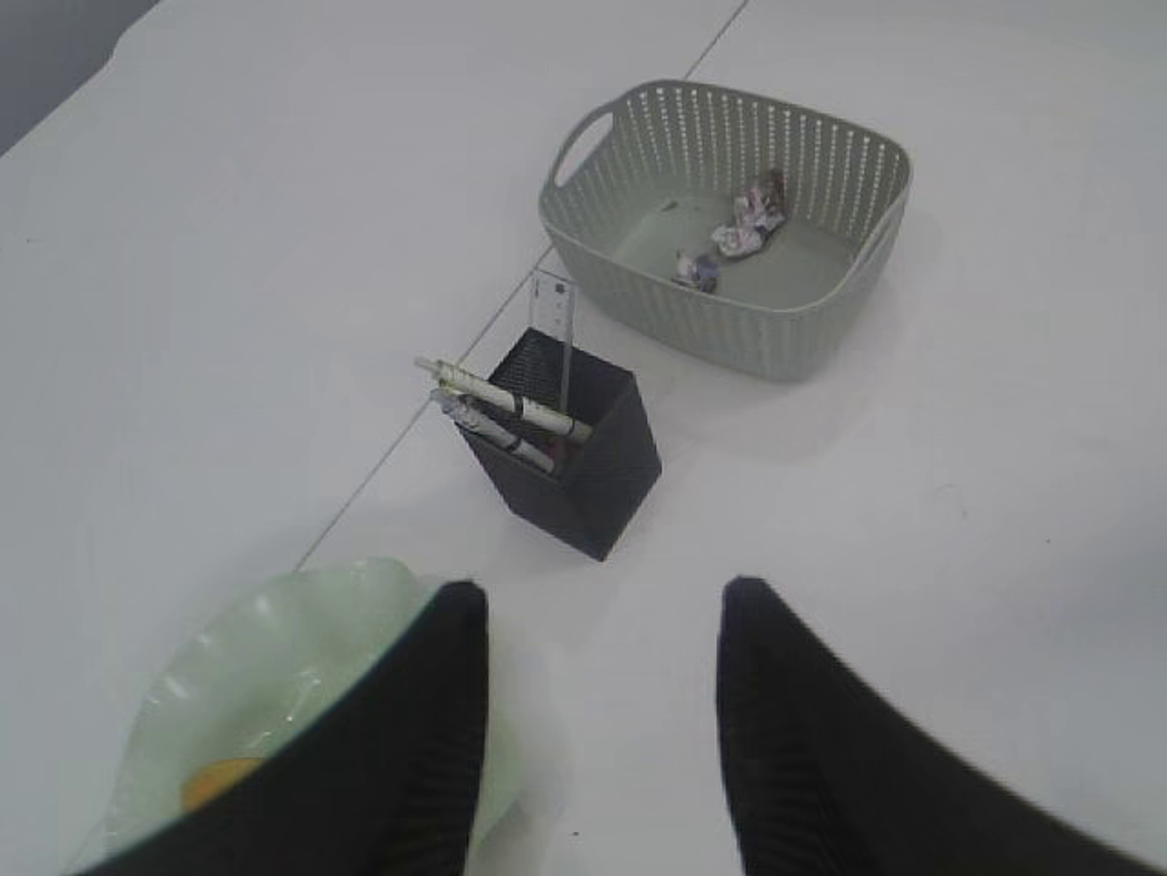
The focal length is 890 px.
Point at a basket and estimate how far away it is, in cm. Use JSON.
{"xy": [686, 145], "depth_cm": 63.8}
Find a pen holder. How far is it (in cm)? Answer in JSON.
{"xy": [586, 502], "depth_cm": 48.0}
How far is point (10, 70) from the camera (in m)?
0.96
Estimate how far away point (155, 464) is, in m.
0.64
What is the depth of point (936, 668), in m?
0.46
